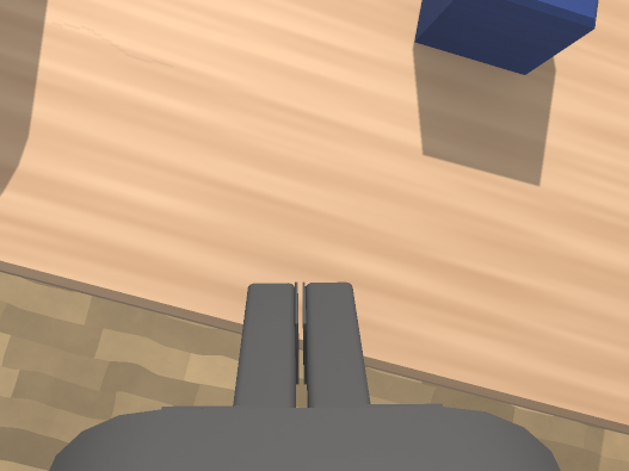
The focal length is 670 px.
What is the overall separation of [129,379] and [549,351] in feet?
2.50

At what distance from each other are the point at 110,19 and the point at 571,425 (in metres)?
1.00

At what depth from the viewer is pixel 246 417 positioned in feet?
0.28

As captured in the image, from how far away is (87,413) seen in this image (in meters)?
0.84

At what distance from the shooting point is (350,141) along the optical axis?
0.17m

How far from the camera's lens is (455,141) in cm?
17.9

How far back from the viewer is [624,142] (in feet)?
0.63

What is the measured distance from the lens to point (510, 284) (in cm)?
17.7

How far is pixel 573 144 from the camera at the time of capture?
0.615 feet

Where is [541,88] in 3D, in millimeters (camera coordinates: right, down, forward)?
(63, -41, 187)

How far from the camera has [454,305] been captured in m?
0.17

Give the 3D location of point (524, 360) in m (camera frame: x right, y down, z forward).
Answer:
(0.054, 0.032, 0.176)

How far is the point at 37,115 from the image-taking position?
154 mm

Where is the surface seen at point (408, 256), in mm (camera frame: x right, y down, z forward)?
(24, 5, 172)
